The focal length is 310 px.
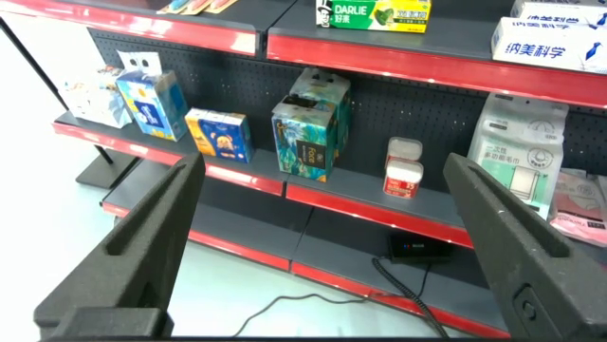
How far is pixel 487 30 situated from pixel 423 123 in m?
0.352

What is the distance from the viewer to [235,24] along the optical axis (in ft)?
1.793

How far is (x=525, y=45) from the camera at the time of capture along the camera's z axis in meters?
0.424

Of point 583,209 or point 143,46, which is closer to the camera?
point 583,209

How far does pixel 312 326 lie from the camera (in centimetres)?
106.8

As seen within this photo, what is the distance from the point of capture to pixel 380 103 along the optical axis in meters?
0.850

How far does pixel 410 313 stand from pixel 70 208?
4.828 ft

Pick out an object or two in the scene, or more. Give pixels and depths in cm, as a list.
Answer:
- teal carton [310, 123]: 68.4 cm

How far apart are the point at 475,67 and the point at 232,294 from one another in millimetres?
1047

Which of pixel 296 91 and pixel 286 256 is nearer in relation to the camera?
pixel 296 91

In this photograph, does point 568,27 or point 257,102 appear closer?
point 568,27

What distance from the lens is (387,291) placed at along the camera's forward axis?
97.0cm

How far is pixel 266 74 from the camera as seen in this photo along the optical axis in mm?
912

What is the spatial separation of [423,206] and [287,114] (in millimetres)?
394

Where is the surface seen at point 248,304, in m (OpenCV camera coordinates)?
(-0.202, 0.460, 1.120)

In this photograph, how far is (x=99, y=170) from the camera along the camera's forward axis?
1366 millimetres

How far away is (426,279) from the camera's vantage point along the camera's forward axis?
1006mm

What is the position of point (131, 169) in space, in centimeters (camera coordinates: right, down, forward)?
(-76.1, -3.5, 135.9)
